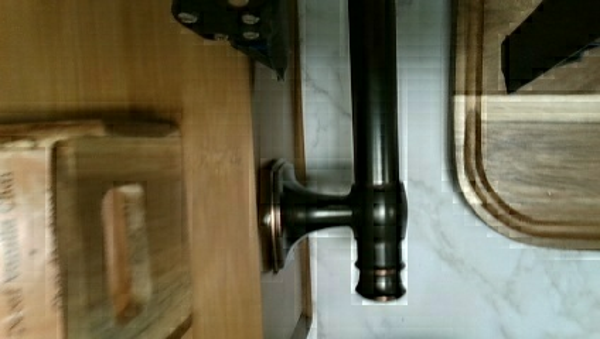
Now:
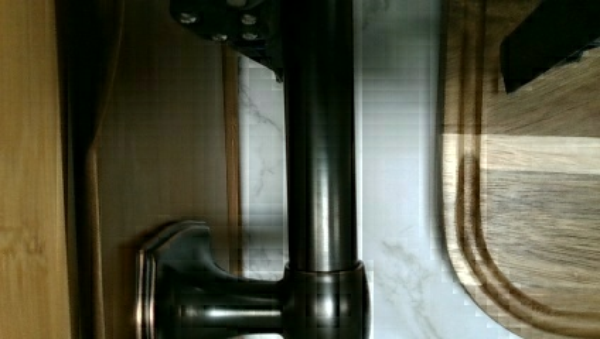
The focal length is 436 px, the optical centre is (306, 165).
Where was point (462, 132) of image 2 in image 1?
[467, 94]
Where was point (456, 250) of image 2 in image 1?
[464, 179]
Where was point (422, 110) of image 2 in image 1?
[438, 77]
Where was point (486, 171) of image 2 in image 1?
[485, 122]
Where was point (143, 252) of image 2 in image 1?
[272, 172]
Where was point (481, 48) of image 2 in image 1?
[481, 33]
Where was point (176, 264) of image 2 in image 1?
[286, 183]
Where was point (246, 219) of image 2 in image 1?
[307, 165]
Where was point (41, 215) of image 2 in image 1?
[239, 141]
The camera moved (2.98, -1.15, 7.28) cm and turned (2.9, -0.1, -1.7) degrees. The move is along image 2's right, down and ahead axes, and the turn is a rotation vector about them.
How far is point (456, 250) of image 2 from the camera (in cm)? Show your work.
Same point in image 1: (464, 179)
Lens distortion: small
Corrected for the turn = (464, 179) rotated by (-2.9, 0.1, 1.7) degrees = (465, 206)
Shift in y = 206 − 250 = -44 px
Pixels from centre = 206 − 165 = 41 px
Depth = (focal length × move down − pixels from centre × move ahead) ÷ shift = (436 × (-1.15) − 41 × 7.28) ÷ (-44) = (-501.4 − 298.48) ÷ (-44) = -799.88 ÷ (-44) = 18.2 cm
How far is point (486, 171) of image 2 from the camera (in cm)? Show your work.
Same point in image 1: (485, 122)
Lens distortion: small
Corrected for the turn = (485, 122) rotated by (-2.9, 0.1, 1.7) degrees = (486, 149)
Shift in y = 149 − 171 = -22 px
Pixels from centre = 149 − 165 = -16 px
Depth = (focal length × move down − pixels from centre × move ahead) ÷ shift = (436 × (-1.15) − (-16) × 7.28) ÷ (-22) = (-501.4 − (-116.48)) ÷ (-22) = -384.92 ÷ (-22) = 17.5 cm
